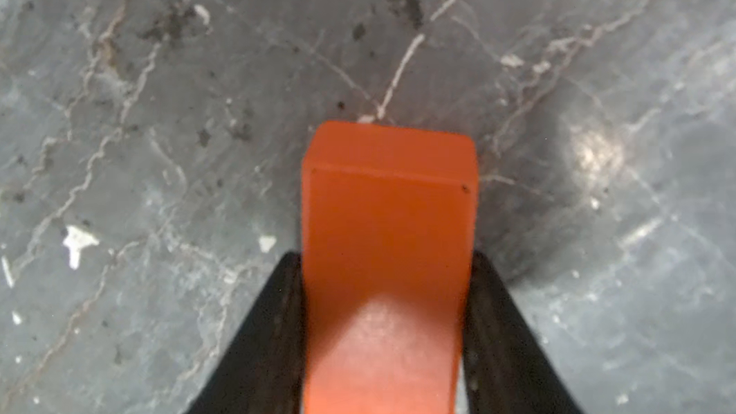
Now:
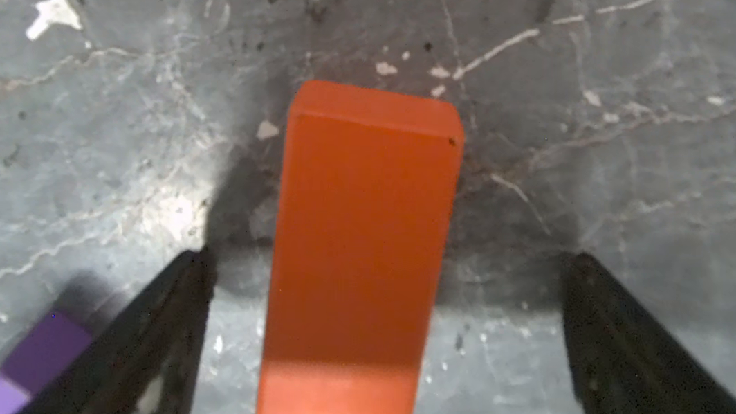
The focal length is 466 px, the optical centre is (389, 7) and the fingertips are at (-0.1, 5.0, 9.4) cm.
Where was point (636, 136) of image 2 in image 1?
[577, 69]
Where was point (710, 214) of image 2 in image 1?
[707, 96]
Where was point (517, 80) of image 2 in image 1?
[433, 87]
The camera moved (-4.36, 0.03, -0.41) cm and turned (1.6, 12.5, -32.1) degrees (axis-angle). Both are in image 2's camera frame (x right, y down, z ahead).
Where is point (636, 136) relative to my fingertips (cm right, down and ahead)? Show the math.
Match in image 1: (577, 69)
Lens distortion: small
With the camera's turn undone = (577, 69) rotated by (-1.6, -12.5, 32.1) degrees = (411, 138)
Disparity in x = 411 - 636 = -225 px
Pixels from centre = 411 - 389 = 22 px
Depth = (focal length * move right - pixels from centre * move ahead) / disparity = (466 * (-4.36) - 22 * (-0.41)) / (-225) = (-2031.76 - (-9.02)) / (-225) = -2022.74 / (-225) = 9.0 cm
Right of the camera: about 4.8 cm
Down from the camera: about 2.3 cm
From the fingertips = (right, down, depth) - fingertips = (4.8, 2.3, 9.0) - (-0.1, 5.0, 9.4) = (4.9, -2.7, -0.4) cm
Between the fingers? no
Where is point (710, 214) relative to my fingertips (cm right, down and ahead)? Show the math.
Match in image 1: (707, 96)
Lens distortion: small
With the camera's turn undone = (707, 96) rotated by (-1.6, -12.5, 32.1) degrees = (495, 216)
Disparity in x = 495 - 710 = -215 px
Pixels from centre = 495 - 389 = 106 px
Depth = (focal length * move right - pixels from centre * move ahead) / disparity = (466 * (-4.36) - 106 * (-0.41)) / (-215) = (-2031.76 - (-43.46)) / (-215) = -1988.3 / (-215) = 9.2 cm
Right of the camera: about 6.4 cm
Down from the camera: about 3.9 cm
From the fingertips = (right, down, depth) - fingertips = (6.4, 3.9, 9.2) - (-0.1, 5.0, 9.4) = (6.5, -1.1, -0.2) cm
Between the fingers? no
